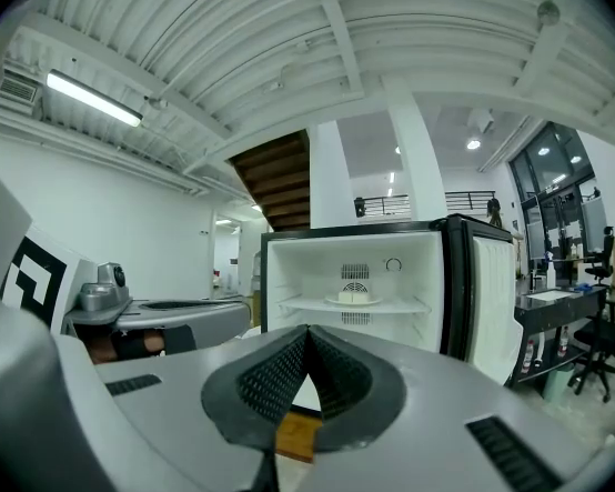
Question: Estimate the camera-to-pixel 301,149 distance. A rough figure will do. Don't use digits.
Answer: two hundred seventy-four centimetres

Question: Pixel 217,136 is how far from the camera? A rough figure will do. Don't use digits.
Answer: two hundred twenty-three centimetres

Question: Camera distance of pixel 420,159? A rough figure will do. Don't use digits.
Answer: one hundred twenty-nine centimetres

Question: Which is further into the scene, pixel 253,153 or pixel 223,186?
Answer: pixel 223,186

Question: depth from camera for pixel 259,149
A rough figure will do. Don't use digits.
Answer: two hundred seventy-eight centimetres

